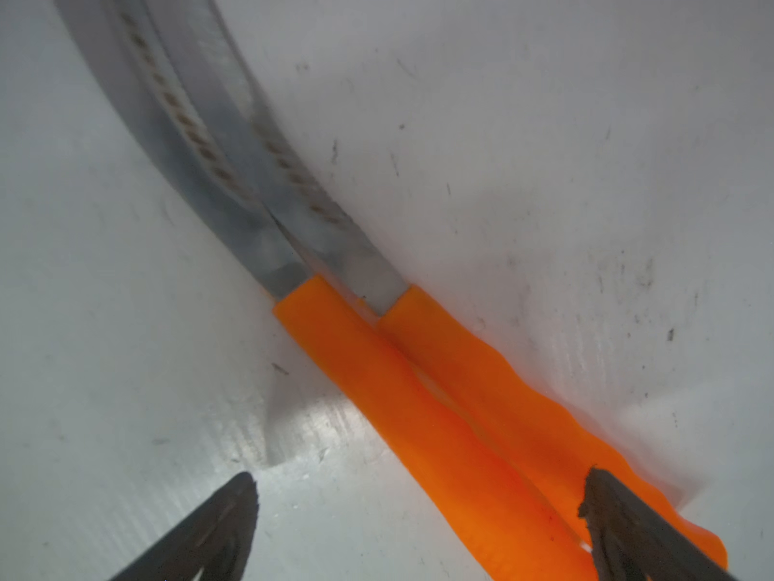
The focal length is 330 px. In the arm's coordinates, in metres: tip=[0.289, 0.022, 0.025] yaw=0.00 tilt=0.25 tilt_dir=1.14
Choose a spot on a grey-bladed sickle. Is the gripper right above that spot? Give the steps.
Grey-bladed sickle: at (112, 31)
Going straight down, the gripper lands at: (398, 461)
Offset right in the picture ≈ -0.062 m
Offset up in the picture ≈ 0.105 m
Picture right, in the arm's axes = (cos(yaw), sin(yaw)) = (cos(0.00), sin(0.00)) = (1.000, 0.000)
Picture up, in the arm's axes = (-sin(yaw), cos(yaw)) = (0.000, 1.000)
Move = offset right × picture right + offset up × picture up = -0.062 × (1.000, 0.000) + 0.105 × (0.000, 1.000) = (-0.062, 0.105) m
New position = tip + move = (0.289, 0.022) + (-0.062, 0.105) = (0.227, 0.127) m
Length of the move = √((-0.062)² + 0.105²) = 0.122 m
Lined up (within 0.02 m)? 0.122 ≥ 0.02, so no
